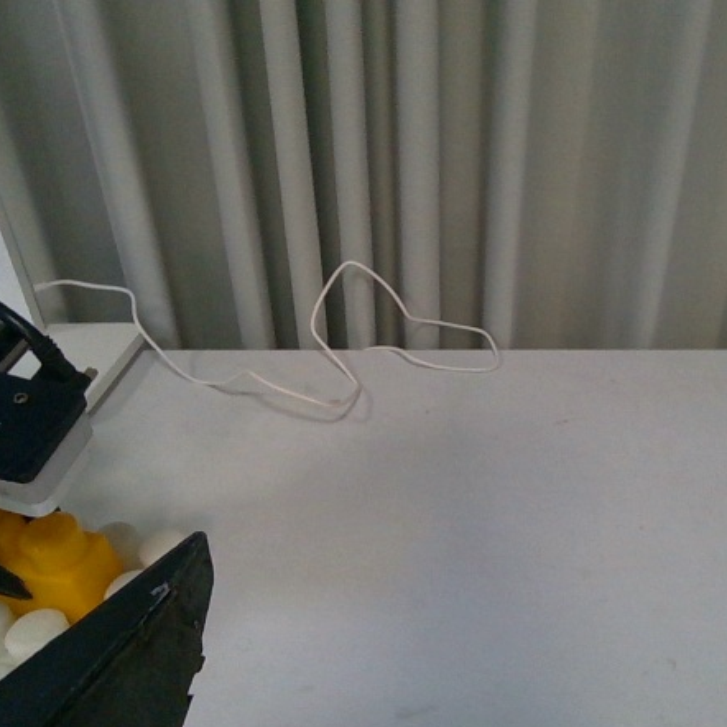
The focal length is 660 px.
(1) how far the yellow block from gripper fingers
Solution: 257 mm.
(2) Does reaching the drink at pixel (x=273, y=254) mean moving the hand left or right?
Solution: I don't see any drink in this image.
